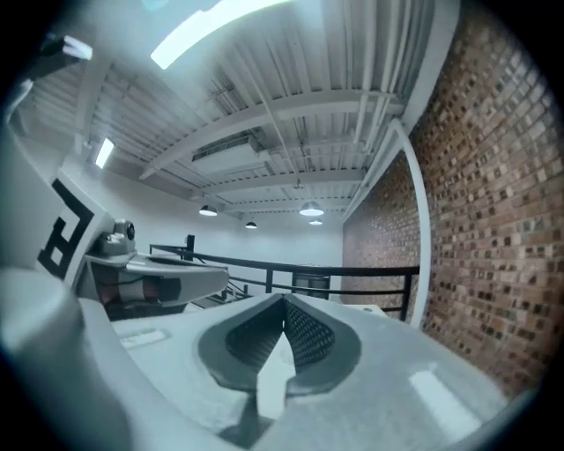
what depth is the ceiling at x=291, y=114 at
Measure in feet.
Answer:
4.3 ft
What's the range from the camera to the surface at x=316, y=120 (feet)?
Answer:
5.5 ft
How far off is the ceiling at x=291, y=114 from the surface at x=345, y=158 (feet)?
Answer:
5.5 ft
Estimate the camera's range to the surface at x=379, y=204. Measure in feet.
Answer:
7.0 ft
Depth of the surface at x=364, y=215 from the viewer (feet)?
Answer:
9.9 ft
